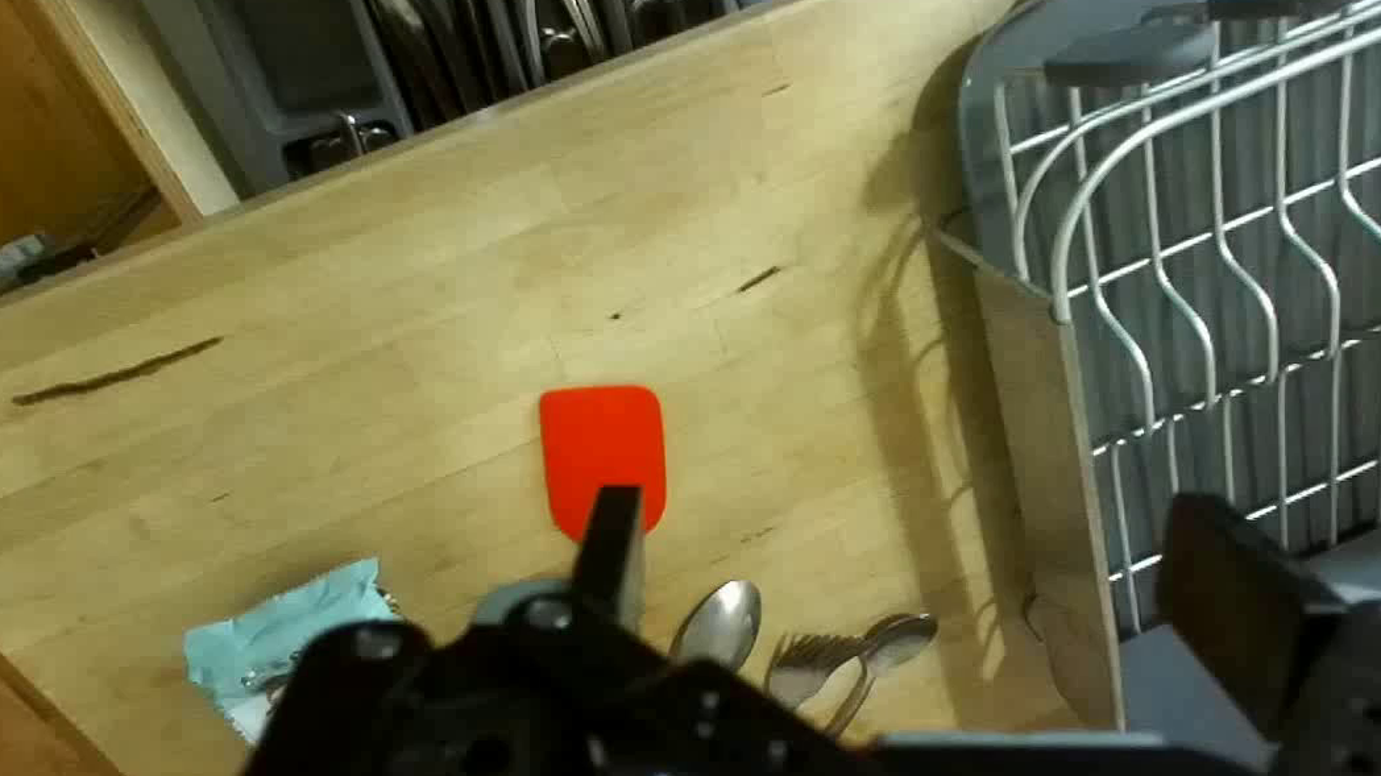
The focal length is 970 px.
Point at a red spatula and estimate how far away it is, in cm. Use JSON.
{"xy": [600, 422], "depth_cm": 44.5}
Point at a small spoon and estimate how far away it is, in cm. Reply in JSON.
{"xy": [717, 633], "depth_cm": 51.7}
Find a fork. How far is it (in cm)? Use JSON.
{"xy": [811, 655], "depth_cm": 54.7}
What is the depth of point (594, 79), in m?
0.380
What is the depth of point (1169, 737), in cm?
48.1
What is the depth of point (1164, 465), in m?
0.482
